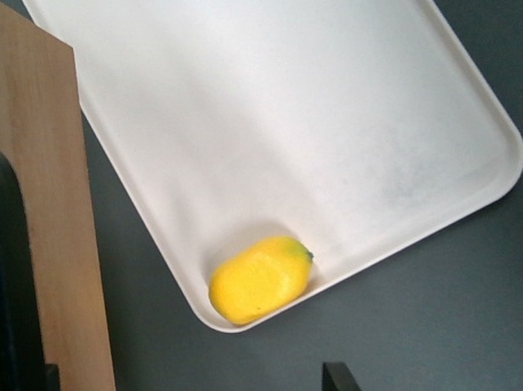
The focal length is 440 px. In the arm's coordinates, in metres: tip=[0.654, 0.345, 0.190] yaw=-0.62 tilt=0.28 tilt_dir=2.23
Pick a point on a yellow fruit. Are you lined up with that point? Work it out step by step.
Yellow fruit: at (257, 282)
Where the gripper would land: (264, 283)
Gap right in the picture ~ -0.004 m
Gap up in the picture ~ 0.001 m
Picture right, in the arm's axes = (cos(yaw), sin(yaw)) = (cos(-0.62), sin(-0.62)) = (0.814, -0.581)
Picture up, in the arm's axes = (-sin(yaw), cos(yaw)) = (0.581, 0.814)
Move = gap right * picture right + gap up * picture up = -0.004 * (0.814, -0.581) + 0.001 * (0.581, 0.814) = (-0.003, 0.003) m
New position = tip + move = (0.654, 0.345) + (-0.003, 0.003) = (0.651, 0.348) m
Length of the move = sqrt((-0.003)**2 + 0.003**2) = 0.004 m
Lined up (within 0.02 m)? 0.004 < 0.02, so yes
